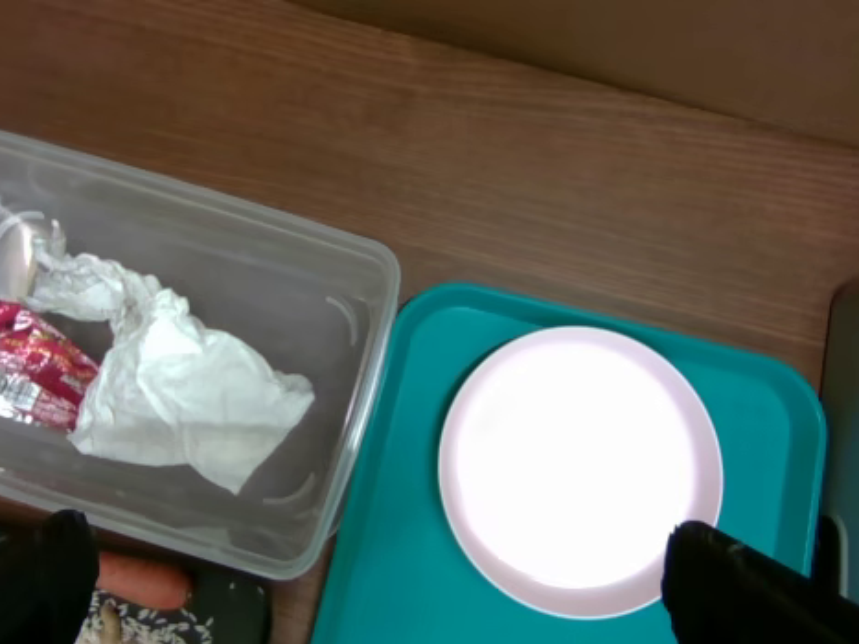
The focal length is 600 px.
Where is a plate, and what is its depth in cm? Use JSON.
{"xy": [578, 451], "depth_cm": 40.7}
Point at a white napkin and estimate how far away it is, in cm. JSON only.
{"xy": [190, 403], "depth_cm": 37.6}
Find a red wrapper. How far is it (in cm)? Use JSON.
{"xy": [32, 376], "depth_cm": 38.2}
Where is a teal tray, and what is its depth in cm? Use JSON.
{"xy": [411, 608], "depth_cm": 39.3}
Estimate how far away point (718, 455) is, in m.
0.398
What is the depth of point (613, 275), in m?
0.435
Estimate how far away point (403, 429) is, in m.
0.411
